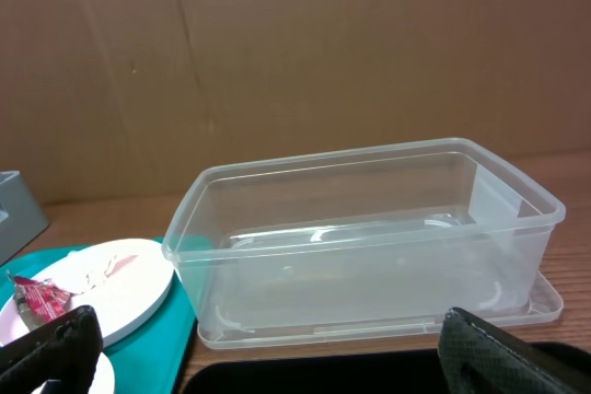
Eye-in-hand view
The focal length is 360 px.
* **the tub located at (359, 241) physical width:** 283 mm.
